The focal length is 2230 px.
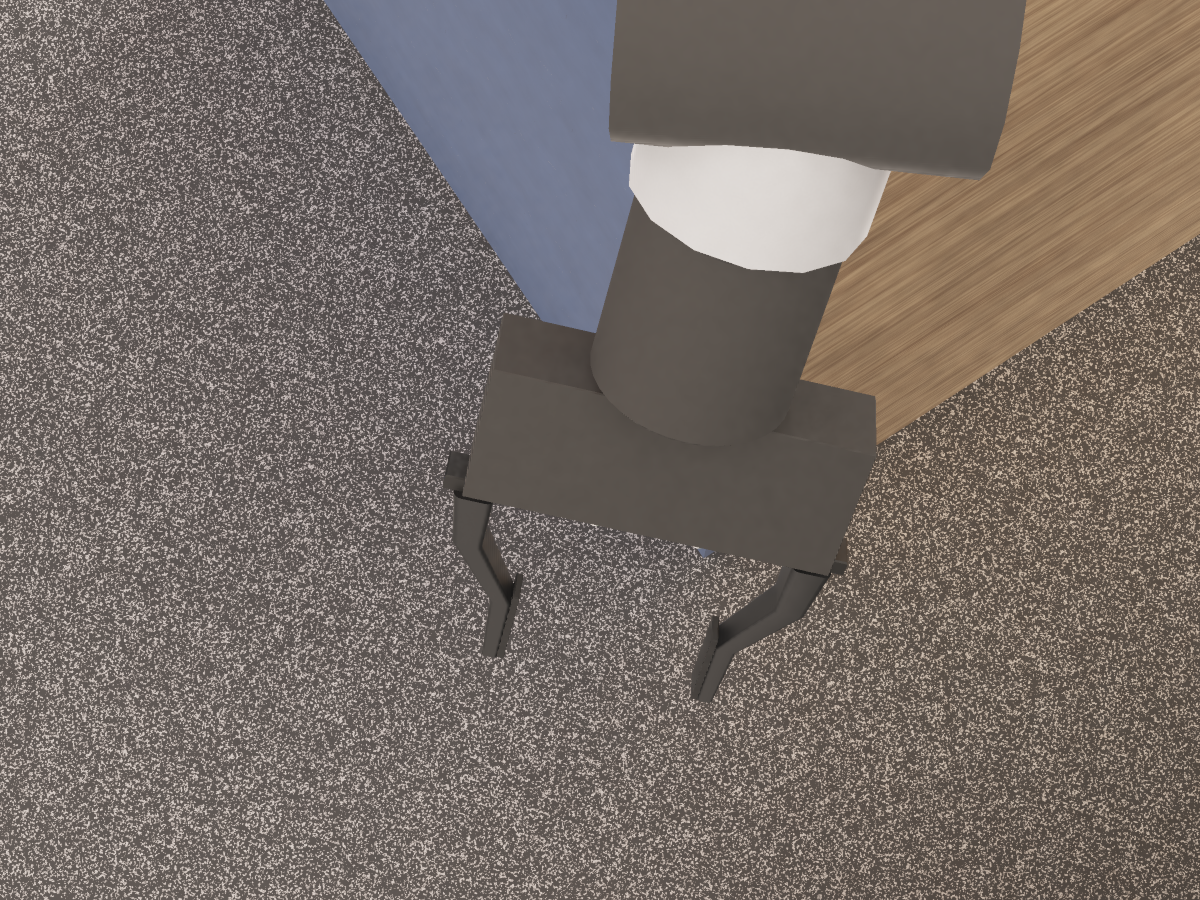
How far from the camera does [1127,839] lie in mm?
1947

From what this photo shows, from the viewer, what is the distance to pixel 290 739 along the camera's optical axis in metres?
1.972

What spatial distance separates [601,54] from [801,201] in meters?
0.652

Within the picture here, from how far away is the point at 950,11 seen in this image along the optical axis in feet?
1.829

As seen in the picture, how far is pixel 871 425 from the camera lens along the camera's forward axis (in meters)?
0.699

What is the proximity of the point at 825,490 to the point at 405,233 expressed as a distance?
1.418 metres

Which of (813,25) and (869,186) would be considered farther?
(869,186)

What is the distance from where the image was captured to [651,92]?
57.7cm

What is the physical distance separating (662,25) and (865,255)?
2.473ft

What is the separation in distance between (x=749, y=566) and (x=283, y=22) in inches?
26.91

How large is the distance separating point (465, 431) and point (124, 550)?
32.5 centimetres

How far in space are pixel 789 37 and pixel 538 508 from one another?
8.14 inches

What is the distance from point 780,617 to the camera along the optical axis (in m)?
0.747

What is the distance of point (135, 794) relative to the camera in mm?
1962

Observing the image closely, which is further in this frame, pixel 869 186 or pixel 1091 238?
pixel 1091 238

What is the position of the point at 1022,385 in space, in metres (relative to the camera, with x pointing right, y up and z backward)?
(0.386, 0.059, -2.042)

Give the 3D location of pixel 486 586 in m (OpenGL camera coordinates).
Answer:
(-0.038, -0.046, -0.750)

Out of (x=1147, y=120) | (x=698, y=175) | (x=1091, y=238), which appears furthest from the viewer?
(x=1091, y=238)

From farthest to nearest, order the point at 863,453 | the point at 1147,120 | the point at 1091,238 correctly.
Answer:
the point at 1091,238 > the point at 1147,120 > the point at 863,453

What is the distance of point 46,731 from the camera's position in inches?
77.75

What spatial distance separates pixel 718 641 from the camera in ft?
2.505

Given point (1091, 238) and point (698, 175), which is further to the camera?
point (1091, 238)

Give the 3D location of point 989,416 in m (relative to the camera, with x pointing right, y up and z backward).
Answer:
(0.355, 0.031, -2.035)
